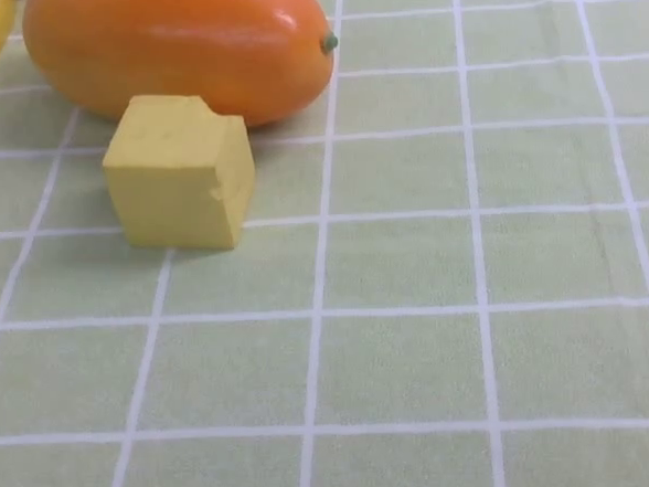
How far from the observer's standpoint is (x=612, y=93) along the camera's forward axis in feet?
1.118

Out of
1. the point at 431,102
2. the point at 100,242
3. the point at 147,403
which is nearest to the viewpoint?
the point at 147,403

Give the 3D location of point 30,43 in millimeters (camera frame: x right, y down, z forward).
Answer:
(-104, -71, 355)

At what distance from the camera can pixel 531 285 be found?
286 millimetres

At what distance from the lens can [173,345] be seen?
0.949ft

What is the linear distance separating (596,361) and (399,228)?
7.5 cm

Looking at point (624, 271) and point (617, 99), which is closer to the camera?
point (624, 271)

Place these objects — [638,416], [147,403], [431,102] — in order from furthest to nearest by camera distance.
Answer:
[431,102]
[147,403]
[638,416]

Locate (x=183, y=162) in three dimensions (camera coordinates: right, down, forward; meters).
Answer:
(-0.041, -0.024, 0.293)

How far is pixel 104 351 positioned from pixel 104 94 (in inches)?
3.81

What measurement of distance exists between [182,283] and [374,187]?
0.069 meters

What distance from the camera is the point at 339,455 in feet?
0.840

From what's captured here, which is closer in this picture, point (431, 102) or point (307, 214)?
point (307, 214)

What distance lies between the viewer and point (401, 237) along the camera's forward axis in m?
0.306

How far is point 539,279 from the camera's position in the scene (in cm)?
28.7

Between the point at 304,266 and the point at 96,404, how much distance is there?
2.83 inches

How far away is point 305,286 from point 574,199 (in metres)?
0.088

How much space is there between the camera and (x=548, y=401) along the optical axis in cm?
25.9

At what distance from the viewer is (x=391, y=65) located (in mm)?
369

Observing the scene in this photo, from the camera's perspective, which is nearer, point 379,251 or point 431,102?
point 379,251

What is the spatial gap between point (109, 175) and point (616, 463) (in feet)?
0.535

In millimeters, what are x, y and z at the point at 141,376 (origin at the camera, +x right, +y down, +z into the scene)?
(-51, 37, 283)

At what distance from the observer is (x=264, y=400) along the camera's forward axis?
0.271 meters
